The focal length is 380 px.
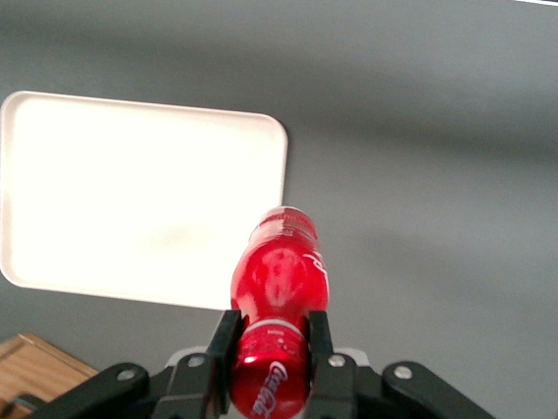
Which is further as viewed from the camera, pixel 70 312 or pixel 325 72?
pixel 70 312

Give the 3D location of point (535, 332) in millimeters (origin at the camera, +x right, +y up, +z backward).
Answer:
(357, -172, -513)

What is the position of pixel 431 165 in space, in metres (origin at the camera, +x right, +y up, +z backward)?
(0.203, 0.058, -0.494)

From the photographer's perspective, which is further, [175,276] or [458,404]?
[175,276]

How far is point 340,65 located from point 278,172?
16.1 centimetres

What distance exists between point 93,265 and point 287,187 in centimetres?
29.1

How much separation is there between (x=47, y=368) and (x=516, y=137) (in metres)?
0.69

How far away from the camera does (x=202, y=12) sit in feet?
1.60

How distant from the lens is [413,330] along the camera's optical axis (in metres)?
0.52

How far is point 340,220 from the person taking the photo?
1.670ft

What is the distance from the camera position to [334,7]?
47.8 centimetres

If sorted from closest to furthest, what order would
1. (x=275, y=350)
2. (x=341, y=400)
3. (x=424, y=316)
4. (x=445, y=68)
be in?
(x=341, y=400)
(x=275, y=350)
(x=445, y=68)
(x=424, y=316)

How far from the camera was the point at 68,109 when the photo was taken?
0.51 meters

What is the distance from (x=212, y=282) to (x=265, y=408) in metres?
0.42

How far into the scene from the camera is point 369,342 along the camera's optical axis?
52.6cm

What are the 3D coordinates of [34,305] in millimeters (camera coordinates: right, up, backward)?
(-344, -135, -546)

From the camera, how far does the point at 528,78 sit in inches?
18.71

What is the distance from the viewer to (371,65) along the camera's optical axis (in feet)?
1.59

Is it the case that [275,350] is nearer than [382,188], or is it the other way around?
[275,350]

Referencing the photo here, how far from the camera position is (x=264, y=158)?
1.655ft

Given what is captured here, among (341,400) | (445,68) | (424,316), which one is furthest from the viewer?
(424,316)

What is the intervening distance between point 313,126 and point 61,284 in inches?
16.24

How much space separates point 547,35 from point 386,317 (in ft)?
1.40
